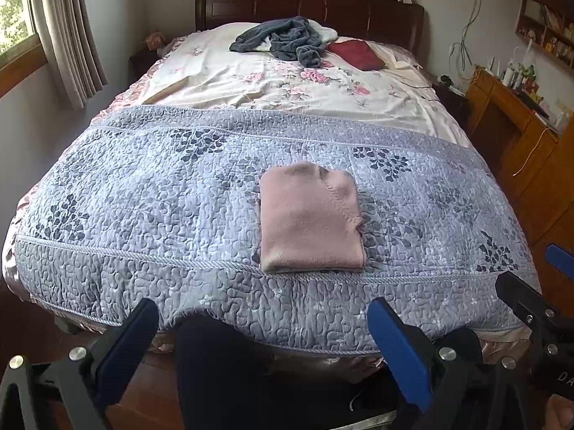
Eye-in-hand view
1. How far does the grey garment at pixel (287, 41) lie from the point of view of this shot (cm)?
118.0 cm
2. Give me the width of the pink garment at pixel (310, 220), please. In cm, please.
22.2 cm
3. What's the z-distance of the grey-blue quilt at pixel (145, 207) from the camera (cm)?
55.8 cm
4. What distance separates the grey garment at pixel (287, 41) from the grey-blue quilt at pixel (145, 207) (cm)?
128.2 cm
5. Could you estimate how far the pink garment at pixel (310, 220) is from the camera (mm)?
506 mm
